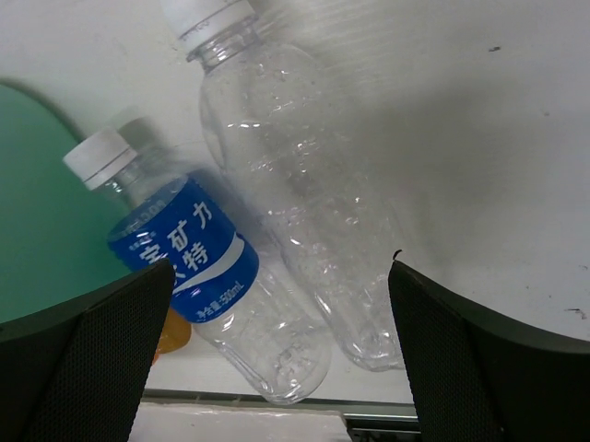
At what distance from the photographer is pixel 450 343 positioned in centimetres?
8.8

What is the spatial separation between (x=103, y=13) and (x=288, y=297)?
8.23 inches

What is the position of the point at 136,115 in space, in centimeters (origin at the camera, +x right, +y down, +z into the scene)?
(-9.0, -6.3, 20.5)

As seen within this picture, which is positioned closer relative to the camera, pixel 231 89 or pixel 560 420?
pixel 560 420

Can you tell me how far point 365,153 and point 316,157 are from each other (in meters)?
0.026

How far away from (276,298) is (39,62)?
0.211 m

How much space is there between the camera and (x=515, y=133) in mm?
167

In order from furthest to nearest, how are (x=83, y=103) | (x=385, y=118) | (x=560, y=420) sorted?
(x=83, y=103) > (x=385, y=118) > (x=560, y=420)

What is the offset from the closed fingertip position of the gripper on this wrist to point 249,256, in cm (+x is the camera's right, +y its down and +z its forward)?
(-2.1, 0.1, 6.8)

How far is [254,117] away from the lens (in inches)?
7.48

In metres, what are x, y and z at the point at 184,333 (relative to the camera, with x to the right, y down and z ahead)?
(-0.093, 0.090, 0.302)

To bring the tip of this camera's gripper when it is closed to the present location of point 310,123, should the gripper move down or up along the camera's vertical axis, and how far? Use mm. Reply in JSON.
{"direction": "up", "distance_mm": 69}

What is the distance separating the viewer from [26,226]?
0.178 metres

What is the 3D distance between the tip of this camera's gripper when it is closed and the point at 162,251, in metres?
0.073

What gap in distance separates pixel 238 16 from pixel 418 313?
0.145 m

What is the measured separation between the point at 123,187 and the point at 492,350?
0.615 ft

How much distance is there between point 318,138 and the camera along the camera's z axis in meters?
0.190

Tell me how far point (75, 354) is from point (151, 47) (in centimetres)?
15.3

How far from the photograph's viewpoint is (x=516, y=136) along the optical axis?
0.168 meters

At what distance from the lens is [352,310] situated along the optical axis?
0.272m

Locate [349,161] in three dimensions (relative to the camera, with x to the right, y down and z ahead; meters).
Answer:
(0.029, -0.035, 0.194)

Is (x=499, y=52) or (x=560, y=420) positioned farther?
(x=499, y=52)

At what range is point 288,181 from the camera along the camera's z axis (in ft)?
0.693

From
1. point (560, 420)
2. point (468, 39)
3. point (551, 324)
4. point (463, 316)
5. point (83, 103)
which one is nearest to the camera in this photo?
point (560, 420)

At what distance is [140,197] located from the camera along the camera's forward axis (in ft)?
0.655

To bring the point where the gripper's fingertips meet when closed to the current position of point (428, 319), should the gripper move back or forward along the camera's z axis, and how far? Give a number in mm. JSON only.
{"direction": "back", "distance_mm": 47}

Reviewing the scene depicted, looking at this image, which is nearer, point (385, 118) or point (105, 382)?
point (105, 382)
